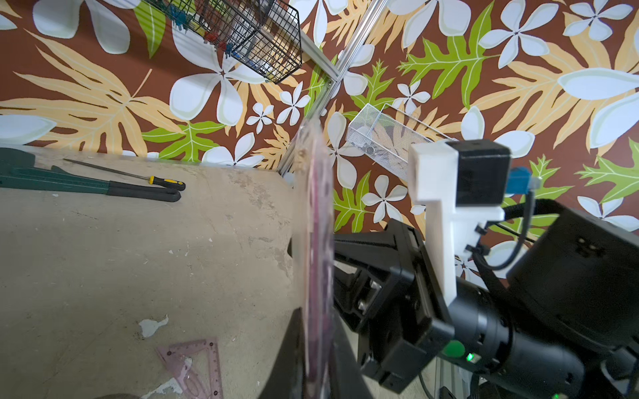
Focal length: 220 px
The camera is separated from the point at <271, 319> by 0.365 m.
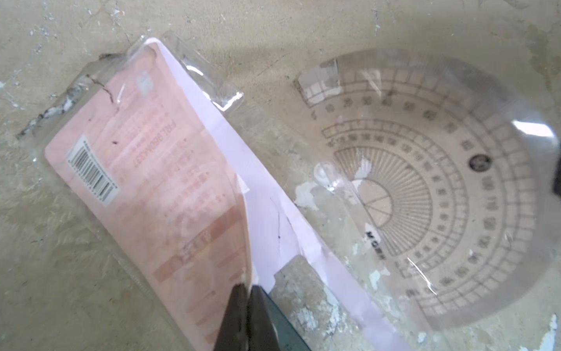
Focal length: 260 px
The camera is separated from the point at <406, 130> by 0.207 m.
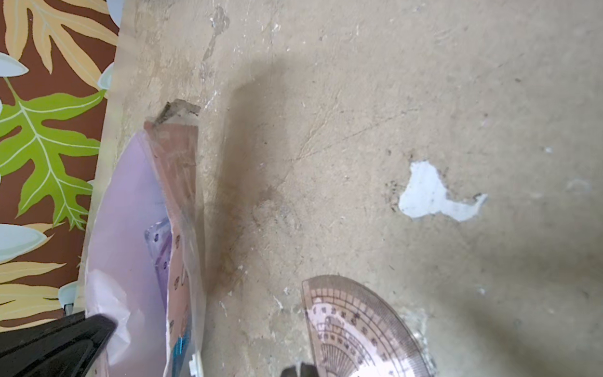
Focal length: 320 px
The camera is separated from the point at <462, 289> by 0.112 m.
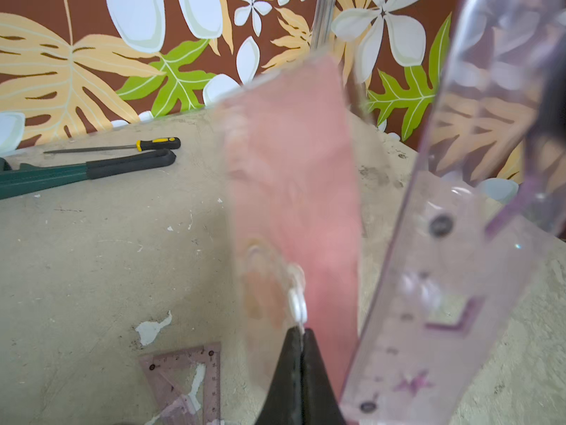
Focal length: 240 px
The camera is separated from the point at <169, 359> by 0.218 m.
